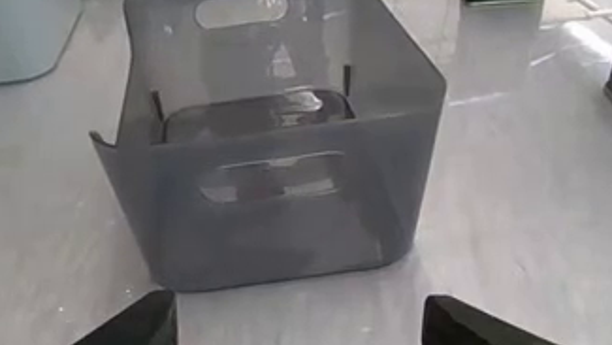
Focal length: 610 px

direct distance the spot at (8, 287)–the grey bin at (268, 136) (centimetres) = 16.6
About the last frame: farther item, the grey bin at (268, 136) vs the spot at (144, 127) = spot at (144, 127)
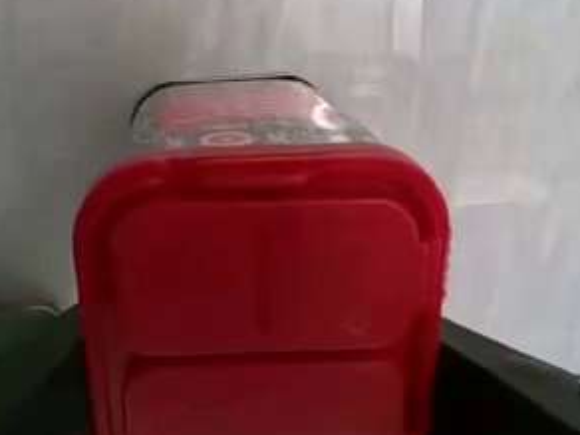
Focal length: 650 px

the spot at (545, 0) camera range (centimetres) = 15.4
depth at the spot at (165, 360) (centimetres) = 8.1
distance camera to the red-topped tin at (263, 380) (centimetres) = 8.4
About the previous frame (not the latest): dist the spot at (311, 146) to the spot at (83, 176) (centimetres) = 20.0
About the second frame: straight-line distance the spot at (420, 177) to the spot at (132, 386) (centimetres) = 4.4
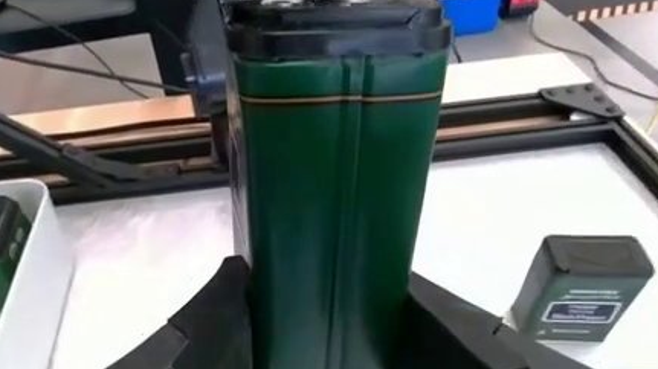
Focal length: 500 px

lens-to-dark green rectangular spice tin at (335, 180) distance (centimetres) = 8.2
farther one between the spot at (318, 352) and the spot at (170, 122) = spot at (170, 122)
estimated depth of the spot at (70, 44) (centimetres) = 64.0
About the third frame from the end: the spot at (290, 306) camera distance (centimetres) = 27.3
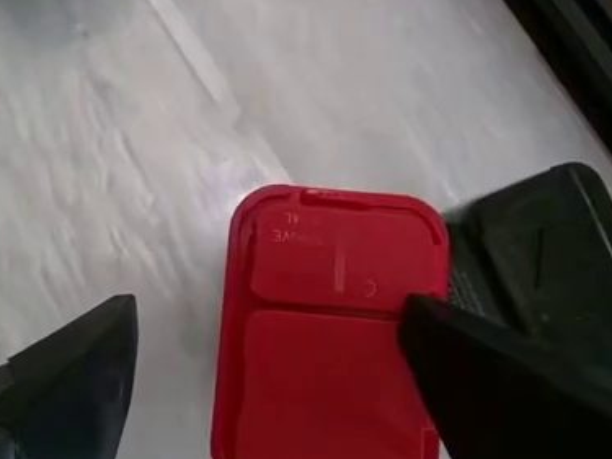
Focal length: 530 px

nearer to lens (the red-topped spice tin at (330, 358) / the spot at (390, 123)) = red-topped spice tin at (330, 358)
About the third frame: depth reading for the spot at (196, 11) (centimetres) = 39.6
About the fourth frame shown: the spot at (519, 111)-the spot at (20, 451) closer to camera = spot at (20, 451)
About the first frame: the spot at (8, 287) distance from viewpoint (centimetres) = 29.2
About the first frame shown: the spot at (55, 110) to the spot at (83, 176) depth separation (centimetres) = 7.9
